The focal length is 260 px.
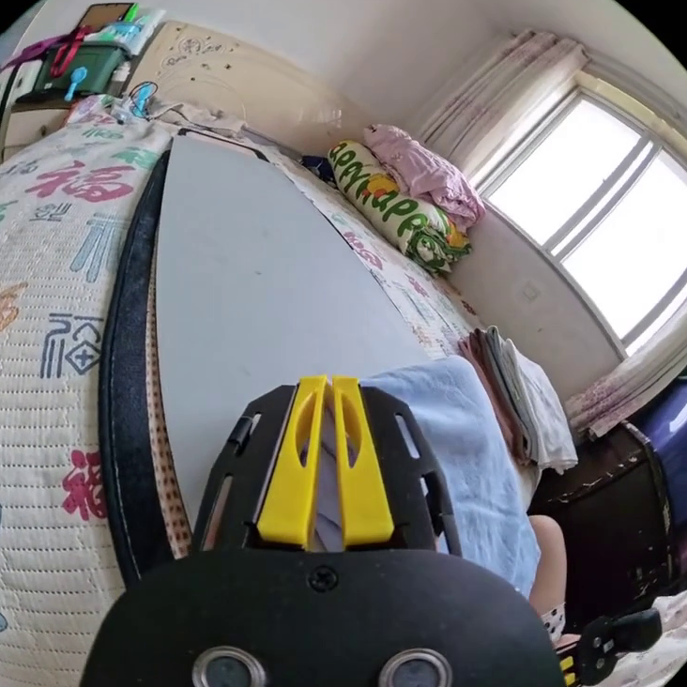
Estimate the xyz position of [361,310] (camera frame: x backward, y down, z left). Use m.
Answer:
(-0.543, -0.069, -0.038)

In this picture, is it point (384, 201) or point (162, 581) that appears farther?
point (384, 201)

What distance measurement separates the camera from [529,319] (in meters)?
1.53

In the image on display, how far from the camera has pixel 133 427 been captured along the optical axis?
0.560 feet

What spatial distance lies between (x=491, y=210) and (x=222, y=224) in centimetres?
196.4

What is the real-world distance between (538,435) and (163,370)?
93.6 cm

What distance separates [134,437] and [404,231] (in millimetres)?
1572

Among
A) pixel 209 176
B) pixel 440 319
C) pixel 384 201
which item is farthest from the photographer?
pixel 384 201

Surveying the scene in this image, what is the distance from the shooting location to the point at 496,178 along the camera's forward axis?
1904 mm

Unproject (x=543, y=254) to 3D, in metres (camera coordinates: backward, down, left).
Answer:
(-1.448, -0.628, -1.351)

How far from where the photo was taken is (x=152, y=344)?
0.23 m

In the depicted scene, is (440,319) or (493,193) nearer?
(440,319)

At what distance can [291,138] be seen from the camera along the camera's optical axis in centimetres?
184.5

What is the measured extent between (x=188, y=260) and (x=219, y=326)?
136 millimetres

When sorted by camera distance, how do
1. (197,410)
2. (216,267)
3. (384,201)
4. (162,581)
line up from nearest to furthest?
(162,581), (197,410), (216,267), (384,201)

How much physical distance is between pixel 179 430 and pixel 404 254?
159.2 cm

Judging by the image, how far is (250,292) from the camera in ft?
1.22

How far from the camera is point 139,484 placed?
5.74 inches

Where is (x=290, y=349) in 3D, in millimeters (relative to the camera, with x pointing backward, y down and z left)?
(-340, 7, 69)

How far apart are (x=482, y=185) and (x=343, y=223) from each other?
1751 millimetres

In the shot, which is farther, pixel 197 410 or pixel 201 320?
pixel 201 320

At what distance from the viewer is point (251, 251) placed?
455 millimetres

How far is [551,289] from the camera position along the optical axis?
4.665ft
